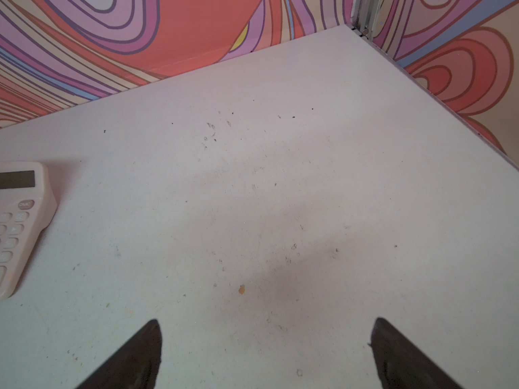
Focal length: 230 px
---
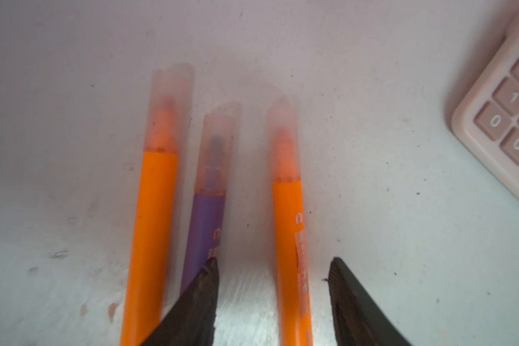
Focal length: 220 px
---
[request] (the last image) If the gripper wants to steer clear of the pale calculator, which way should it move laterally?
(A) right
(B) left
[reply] B
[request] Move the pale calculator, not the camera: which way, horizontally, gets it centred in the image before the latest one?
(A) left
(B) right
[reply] B
